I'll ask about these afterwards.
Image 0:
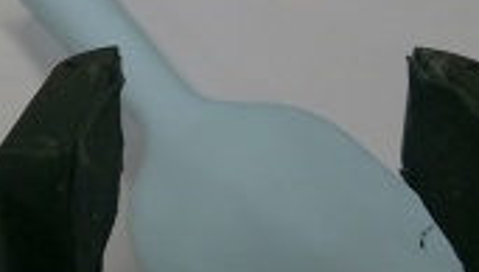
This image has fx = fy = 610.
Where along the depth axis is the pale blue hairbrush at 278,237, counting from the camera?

It's about 0.159 meters away.

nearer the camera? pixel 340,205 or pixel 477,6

Pixel 340,205 is the nearer one.

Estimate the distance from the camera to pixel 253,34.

Its depth is about 0.249 meters.

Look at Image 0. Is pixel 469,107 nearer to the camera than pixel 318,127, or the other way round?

Should be pixel 469,107.

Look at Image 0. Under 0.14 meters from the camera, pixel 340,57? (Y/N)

N

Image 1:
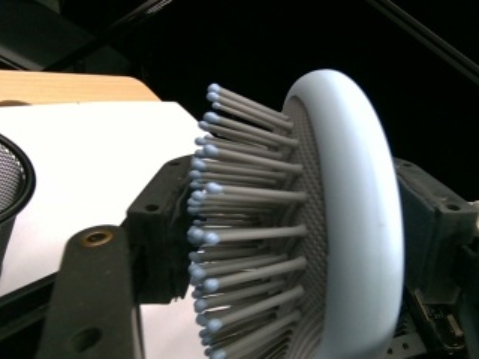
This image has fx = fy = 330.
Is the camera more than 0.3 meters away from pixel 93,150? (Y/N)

Y

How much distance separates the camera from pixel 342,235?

Its depth is about 0.071 meters.

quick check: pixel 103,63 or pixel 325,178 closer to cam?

Pixel 325,178 sits closer.

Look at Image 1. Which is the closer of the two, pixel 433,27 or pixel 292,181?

Pixel 292,181 sits closer.

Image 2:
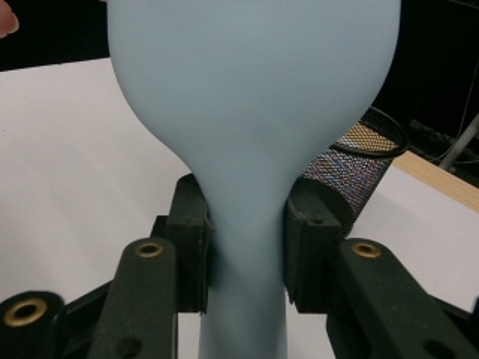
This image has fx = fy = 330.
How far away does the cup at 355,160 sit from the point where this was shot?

It's 0.228 meters away.

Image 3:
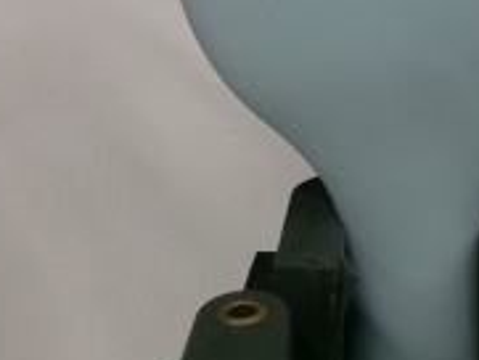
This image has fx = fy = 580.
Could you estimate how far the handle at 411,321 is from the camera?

Depth: 0.082 meters.

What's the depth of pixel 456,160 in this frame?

That's 0.077 meters.

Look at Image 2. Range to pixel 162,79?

0.074 meters from the camera.

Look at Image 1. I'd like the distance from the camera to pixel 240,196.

It's 0.085 meters away.

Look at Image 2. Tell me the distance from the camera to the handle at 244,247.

The camera is 0.085 meters from the handle at 244,247.

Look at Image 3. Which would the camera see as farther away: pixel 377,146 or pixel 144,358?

Pixel 144,358.

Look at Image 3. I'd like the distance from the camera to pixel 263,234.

It's about 0.289 meters away.

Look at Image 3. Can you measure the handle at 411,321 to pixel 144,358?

About 0.175 meters.

